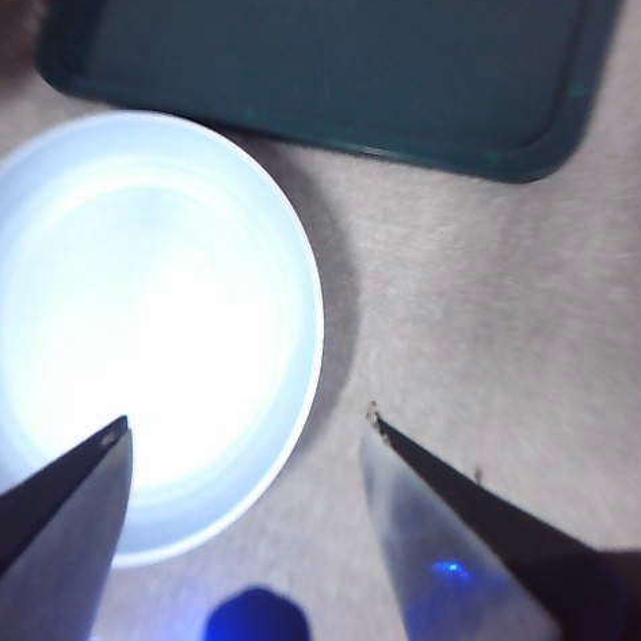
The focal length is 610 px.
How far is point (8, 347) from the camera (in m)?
0.315
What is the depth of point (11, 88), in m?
0.330
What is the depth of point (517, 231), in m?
0.248
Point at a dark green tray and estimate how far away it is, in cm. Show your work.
Position in the image: (470, 81)
Edge pixels: (53, 86), (596, 86)
Span in pixels = 596 - 53 = 543 px
Real span ≈ 25.0 cm
Distance = focal length · real span / span in pixels = 610 · 25.0 / 543 = 28.1 cm
